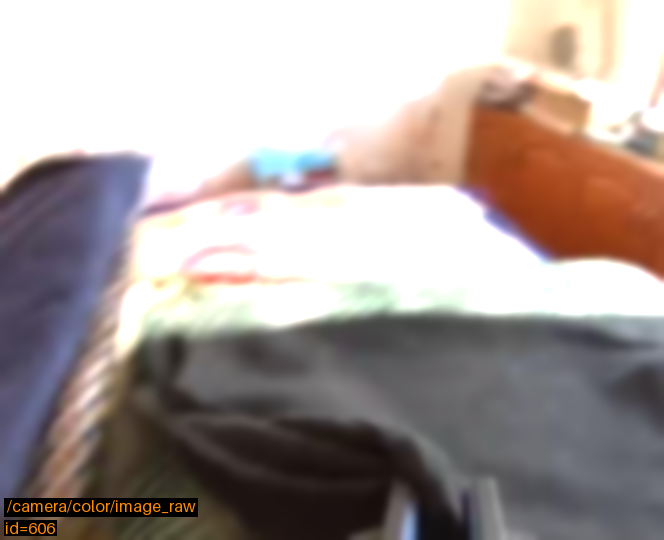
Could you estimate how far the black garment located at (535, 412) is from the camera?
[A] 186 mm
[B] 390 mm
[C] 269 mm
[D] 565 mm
C
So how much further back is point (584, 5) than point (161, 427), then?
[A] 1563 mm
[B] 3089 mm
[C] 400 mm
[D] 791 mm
A
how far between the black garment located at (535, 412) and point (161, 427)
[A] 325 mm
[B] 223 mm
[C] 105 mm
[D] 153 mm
B
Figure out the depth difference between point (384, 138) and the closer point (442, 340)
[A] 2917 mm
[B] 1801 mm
B
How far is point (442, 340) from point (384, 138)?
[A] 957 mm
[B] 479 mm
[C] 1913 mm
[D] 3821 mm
C
